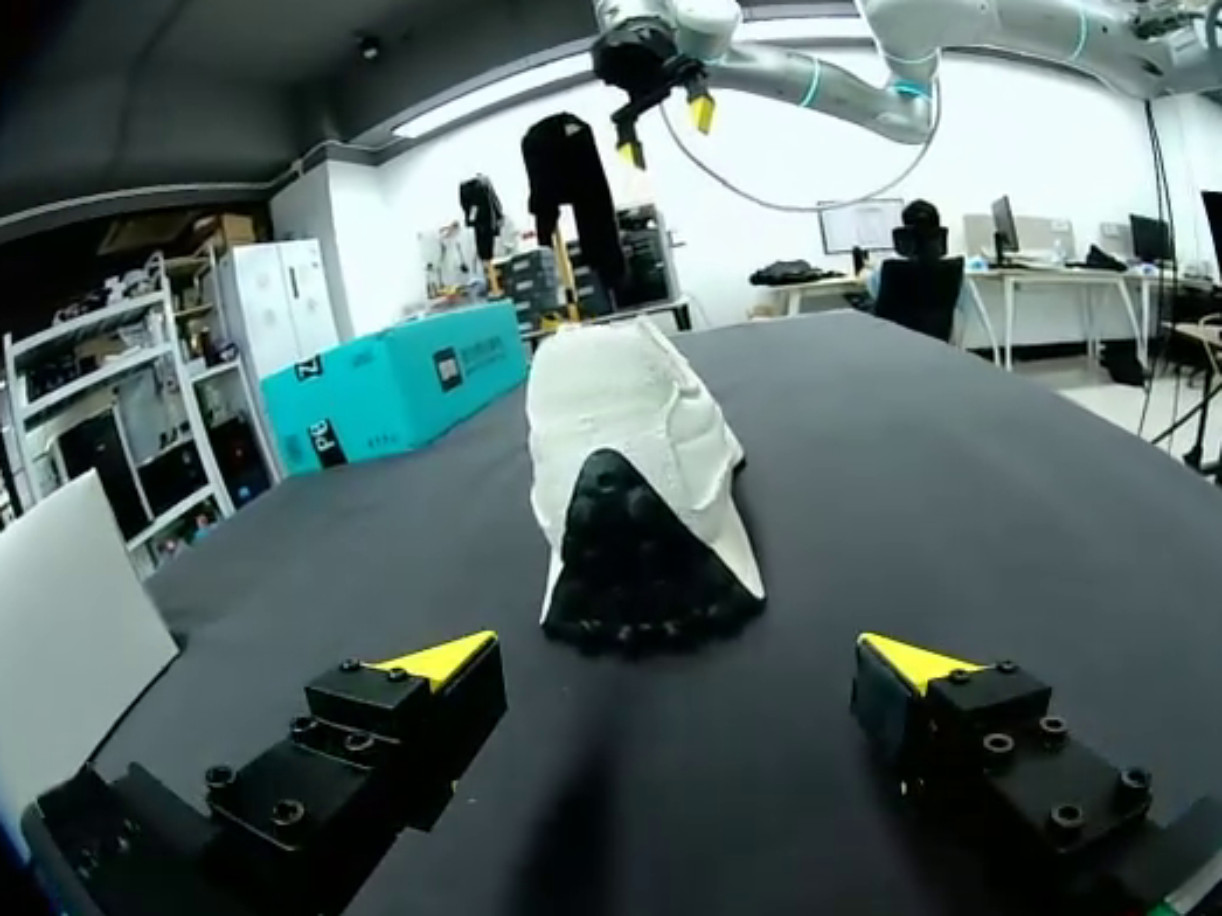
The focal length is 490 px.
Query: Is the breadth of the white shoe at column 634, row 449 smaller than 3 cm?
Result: No.
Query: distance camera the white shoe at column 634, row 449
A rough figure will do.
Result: 16 cm.
